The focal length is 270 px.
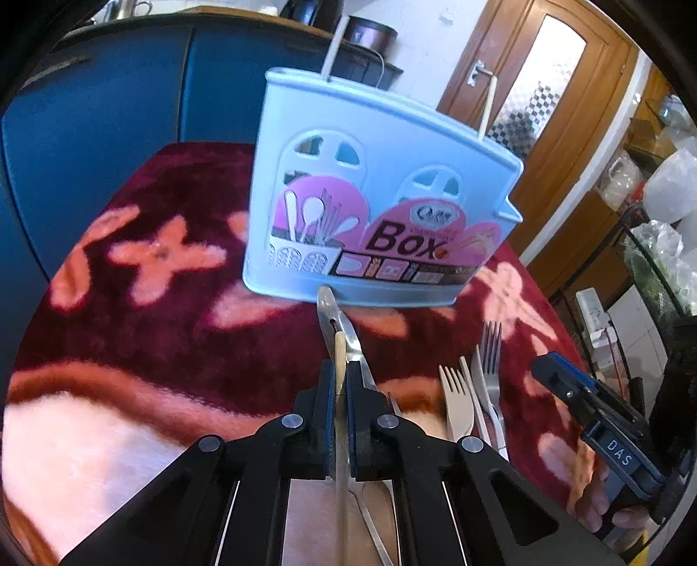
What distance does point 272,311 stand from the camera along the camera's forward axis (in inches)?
6.73

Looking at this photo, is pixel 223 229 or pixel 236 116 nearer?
pixel 223 229

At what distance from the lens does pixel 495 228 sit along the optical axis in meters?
0.16

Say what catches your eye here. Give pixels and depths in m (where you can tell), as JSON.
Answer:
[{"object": "light blue utensil box", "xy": [379, 196], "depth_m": 0.131}, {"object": "beige chopstick", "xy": [340, 348]}, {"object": "metal knife", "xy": [333, 317], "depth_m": 0.169}]

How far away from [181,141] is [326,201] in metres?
0.54

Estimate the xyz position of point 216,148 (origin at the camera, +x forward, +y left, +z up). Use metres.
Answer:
(0.309, 0.179, 0.213)

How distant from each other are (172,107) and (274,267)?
501 millimetres

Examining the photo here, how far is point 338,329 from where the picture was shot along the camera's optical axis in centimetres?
16.5

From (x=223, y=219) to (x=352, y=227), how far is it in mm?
138

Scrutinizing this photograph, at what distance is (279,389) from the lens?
0.14 meters

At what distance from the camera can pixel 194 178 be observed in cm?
24.9

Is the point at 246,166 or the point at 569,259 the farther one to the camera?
the point at 569,259

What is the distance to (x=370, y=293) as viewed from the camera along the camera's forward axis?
19.3cm

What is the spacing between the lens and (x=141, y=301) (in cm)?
14.1

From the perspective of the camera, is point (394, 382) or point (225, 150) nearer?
point (394, 382)

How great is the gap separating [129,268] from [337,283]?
0.524 feet

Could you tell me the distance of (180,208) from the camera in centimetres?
21.2

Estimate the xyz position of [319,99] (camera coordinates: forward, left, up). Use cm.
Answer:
(9.2, 1.0, 8.5)
